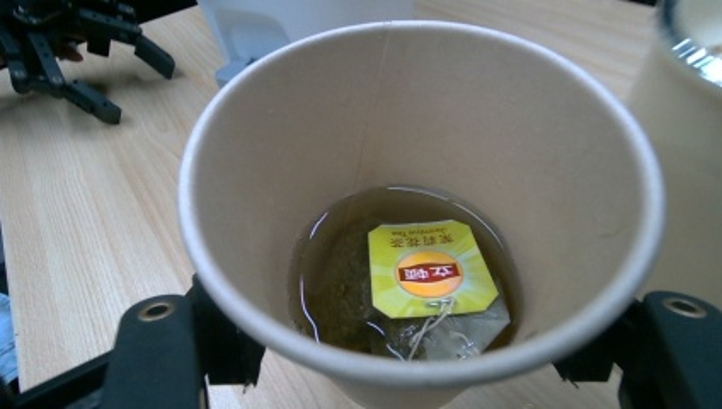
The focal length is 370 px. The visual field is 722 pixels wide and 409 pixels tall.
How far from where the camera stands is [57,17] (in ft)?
1.035

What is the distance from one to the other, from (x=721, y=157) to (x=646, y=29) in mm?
358

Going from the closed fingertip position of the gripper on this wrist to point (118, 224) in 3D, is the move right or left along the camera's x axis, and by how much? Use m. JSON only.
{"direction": "left", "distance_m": 0.171}

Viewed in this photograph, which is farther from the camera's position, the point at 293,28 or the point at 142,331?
the point at 293,28

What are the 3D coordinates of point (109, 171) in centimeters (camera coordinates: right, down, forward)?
(-19.5, -2.6, 28.6)

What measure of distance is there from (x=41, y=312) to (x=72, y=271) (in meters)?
0.027

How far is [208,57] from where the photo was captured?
404 mm

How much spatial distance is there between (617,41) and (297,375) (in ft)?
1.319

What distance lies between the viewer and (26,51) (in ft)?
0.980

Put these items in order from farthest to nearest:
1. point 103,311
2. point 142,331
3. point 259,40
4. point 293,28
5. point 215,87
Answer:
point 215,87 → point 259,40 → point 293,28 → point 103,311 → point 142,331

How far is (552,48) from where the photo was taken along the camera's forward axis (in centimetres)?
35.1

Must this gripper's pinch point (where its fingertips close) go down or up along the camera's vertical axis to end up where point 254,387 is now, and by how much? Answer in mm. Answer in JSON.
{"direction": "down", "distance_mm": 78}

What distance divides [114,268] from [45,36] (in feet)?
0.752

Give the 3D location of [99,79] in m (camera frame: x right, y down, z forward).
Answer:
(-0.278, -0.133, 0.392)

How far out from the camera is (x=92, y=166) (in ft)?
0.960

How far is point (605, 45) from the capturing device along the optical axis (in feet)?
1.138

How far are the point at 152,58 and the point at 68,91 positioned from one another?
3.35 inches

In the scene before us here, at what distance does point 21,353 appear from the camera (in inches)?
7.54

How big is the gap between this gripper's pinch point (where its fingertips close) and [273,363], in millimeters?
107

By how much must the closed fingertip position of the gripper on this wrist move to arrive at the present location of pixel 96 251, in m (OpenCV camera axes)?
(-0.176, 0.023, 0.121)

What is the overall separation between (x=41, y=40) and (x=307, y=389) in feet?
1.156

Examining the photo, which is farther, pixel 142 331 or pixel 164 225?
pixel 164 225

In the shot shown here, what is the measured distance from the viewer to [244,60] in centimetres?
32.3

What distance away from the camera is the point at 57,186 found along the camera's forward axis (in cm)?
27.9

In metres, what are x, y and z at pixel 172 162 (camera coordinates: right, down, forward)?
(-0.146, -0.032, 0.287)

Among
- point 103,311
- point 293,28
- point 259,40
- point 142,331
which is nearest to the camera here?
point 142,331
